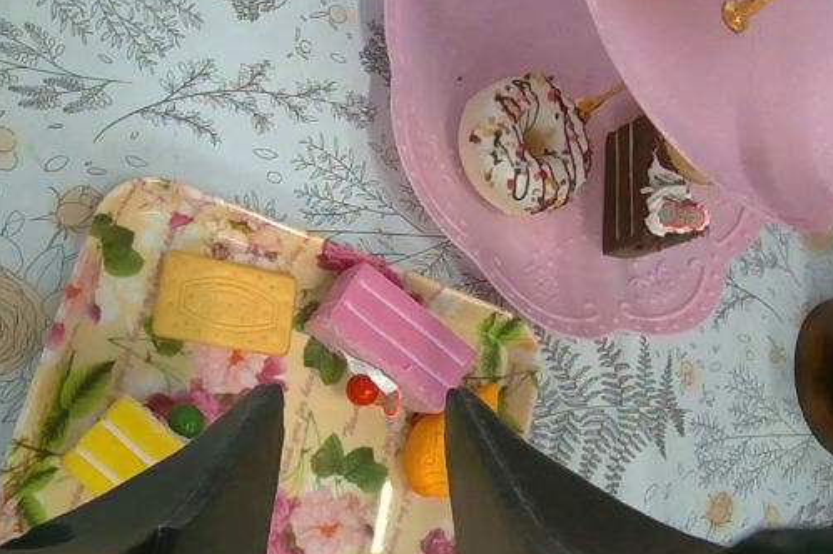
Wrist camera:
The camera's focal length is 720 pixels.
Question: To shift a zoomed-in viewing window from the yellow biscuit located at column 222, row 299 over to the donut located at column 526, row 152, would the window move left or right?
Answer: right

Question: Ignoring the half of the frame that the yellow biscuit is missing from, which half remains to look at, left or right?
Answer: left

